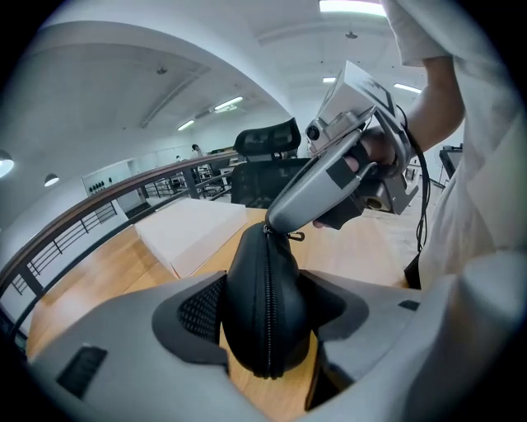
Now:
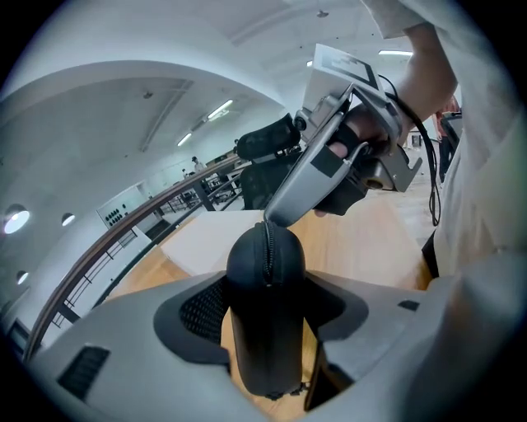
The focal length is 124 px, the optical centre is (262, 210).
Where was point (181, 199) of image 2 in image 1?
[169, 185]
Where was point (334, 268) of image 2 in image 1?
hidden
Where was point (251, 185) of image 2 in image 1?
[242, 185]
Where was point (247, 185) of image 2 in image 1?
[238, 183]
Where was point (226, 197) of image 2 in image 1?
[214, 192]
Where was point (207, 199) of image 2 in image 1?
[194, 189]
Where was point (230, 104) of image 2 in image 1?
[240, 101]
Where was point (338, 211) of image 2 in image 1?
moved
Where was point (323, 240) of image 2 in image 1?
[304, 246]
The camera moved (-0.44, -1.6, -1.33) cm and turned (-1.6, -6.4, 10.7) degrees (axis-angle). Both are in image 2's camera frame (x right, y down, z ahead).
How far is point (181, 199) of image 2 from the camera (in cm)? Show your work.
In image 1: (169, 185)
Lens distortion: too large to triangulate
Estimated depth ≈ 396.1 cm
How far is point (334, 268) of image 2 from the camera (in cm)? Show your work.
In image 1: hidden, so can't triangulate
Estimated depth ≈ 20.1 cm
